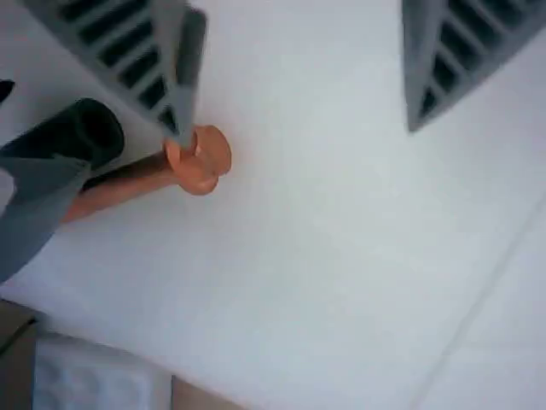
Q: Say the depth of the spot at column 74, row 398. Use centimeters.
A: 16.8 cm.
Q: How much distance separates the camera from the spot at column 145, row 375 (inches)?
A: 6.8 in.
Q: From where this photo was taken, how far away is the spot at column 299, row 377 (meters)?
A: 0.187 m.
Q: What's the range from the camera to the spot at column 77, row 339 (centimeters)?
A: 17.4 cm.
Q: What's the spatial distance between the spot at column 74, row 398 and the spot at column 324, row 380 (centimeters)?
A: 11.3 cm.
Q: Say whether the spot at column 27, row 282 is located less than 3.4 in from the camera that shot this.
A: No.
